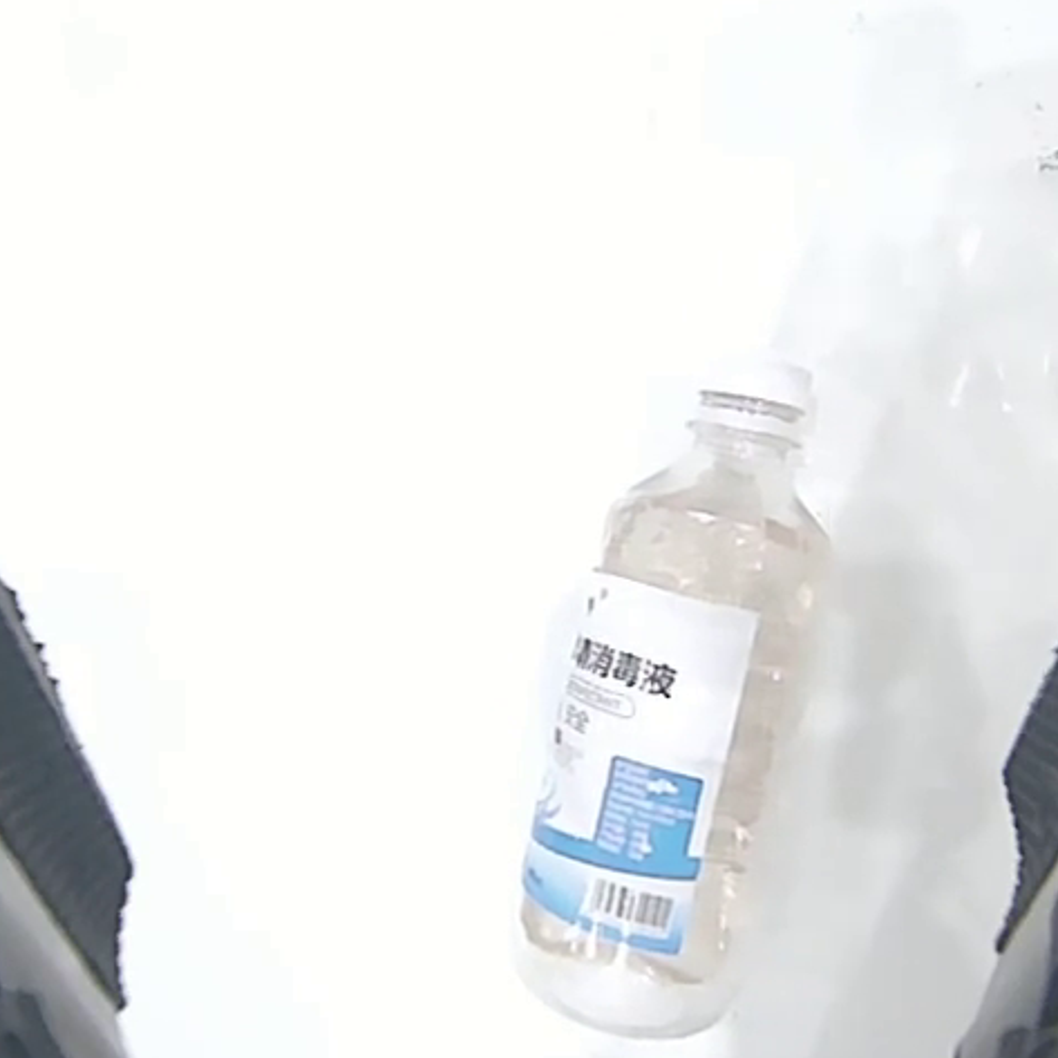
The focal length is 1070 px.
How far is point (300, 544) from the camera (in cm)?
34.7
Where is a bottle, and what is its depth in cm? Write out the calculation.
Location: (674, 721)
Endpoints: (603, 1027), (757, 363)
Size in the image = √((757 - 603)² + (1027 - 363)²) = 682 px
Actual size ≈ 18.0 cm
Depth = focal length × actual size / size in the image = 1070 × 18.0 / 682 = 28.2 cm
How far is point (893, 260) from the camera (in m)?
0.327
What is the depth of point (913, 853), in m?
0.330
